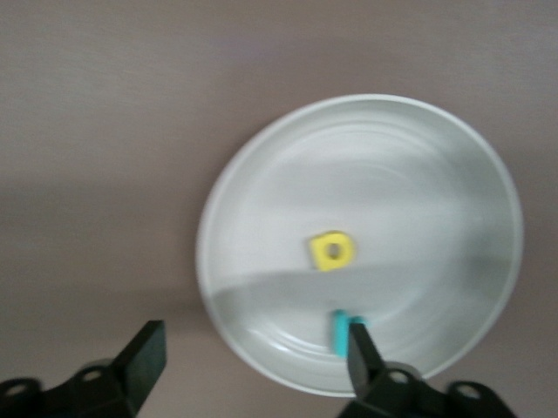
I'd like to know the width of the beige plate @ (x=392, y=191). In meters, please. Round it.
0.20 meters, roughly.
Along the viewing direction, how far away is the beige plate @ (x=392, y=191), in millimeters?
217 millimeters.
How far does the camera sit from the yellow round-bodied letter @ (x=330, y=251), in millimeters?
It's roughly 224 millimeters from the lens.
